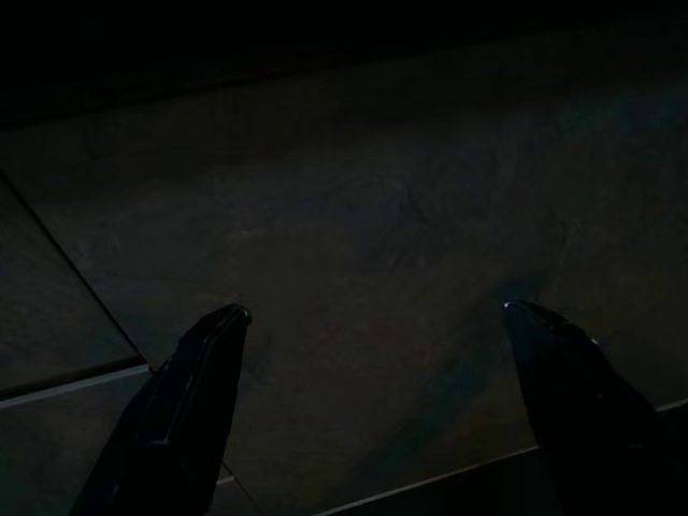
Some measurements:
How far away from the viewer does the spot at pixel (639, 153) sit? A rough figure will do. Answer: 30 centimetres
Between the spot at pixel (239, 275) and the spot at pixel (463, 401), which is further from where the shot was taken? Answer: The spot at pixel (463, 401)
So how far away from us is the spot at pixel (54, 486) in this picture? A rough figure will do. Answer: 41 centimetres
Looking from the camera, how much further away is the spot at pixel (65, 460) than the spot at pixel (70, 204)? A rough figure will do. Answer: 16 centimetres
